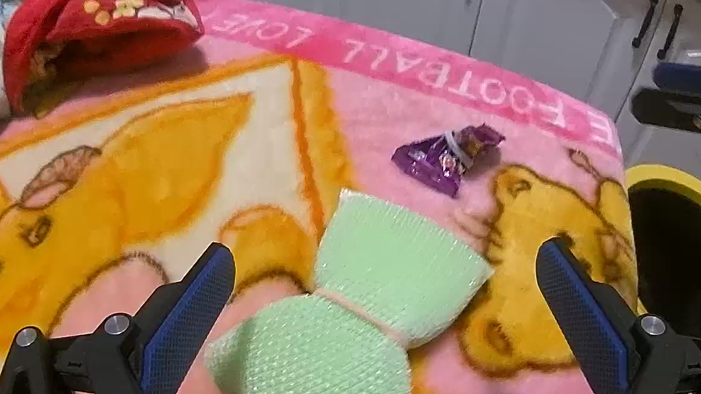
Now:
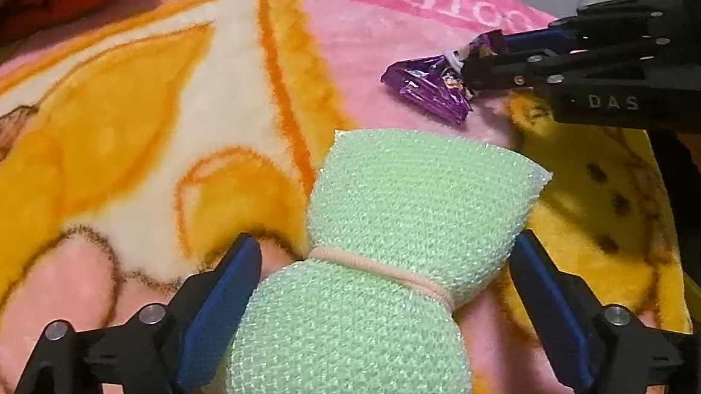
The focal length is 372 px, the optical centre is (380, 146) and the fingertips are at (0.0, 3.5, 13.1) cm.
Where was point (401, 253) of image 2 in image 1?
[378, 299]
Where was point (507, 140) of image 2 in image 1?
[488, 210]
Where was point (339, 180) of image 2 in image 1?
[341, 233]
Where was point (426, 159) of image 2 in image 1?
[410, 227]
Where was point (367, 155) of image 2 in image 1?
[365, 215]
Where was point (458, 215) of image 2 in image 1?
[426, 277]
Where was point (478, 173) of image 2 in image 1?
[446, 246]
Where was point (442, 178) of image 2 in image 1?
[419, 245]
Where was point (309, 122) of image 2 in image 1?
[326, 189]
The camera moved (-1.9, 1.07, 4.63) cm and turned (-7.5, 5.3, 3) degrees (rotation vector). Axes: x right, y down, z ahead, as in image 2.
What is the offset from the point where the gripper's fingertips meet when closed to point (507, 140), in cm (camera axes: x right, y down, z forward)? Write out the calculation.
Match in image 1: (488, 210)
Lens distortion: small
With the camera's turn undone = (488, 210) rotated by (7.5, -5.3, -3) degrees = (452, 155)
Parallax in x = 452 - 507 = -55 px
Pixels from centre = 452 - 380 = 72 px
Depth = (focal length · move right - pixels from centre · move ahead) / parallax = (372 · (-1.9) - 72 · 4.63) / (-55) = (-706.8 - 333.36) / (-55) = -1040.16 / (-55) = 18.9 cm
Right of the camera ≈ 6.7 cm
Down from the camera ≈ -0.4 cm
Offset = (right, down, depth) - fingertips = (6.7, -0.4, 18.9) - (0.0, 3.5, 13.1) = (6.7, -3.9, 5.8) cm
Between the fingers? no
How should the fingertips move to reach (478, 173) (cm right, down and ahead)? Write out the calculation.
Match in image 1: (446, 246)
Lens distortion: small
With the camera's turn undone = (446, 246) rotated by (7.5, -5.3, -3) degrees = (413, 192)
Parallax in x = 413 - 478 = -65 px
Pixels from centre = 413 - 380 = 33 px
Depth = (focal length · move right - pixels from centre · move ahead) / parallax = (372 · (-1.9) - 33 · 4.63) / (-65) = (-706.8 - 152.79) / (-65) = -859.59 / (-65) = 13.2 cm
Right of the camera = (x - centre x) · depth / focal length = (478 - 380) · 13.2 / 372 = 3.5 cm
Down from the camera = (y - centre y) · depth / focal length = (173 - 146) · 13.2 / 372 = 1.0 cm
Offset = (right, down, depth) - fingertips = (3.5, 1.0, 13.2) - (0.0, 3.5, 13.1) = (3.5, -2.5, 0.1) cm
Between the fingers? no
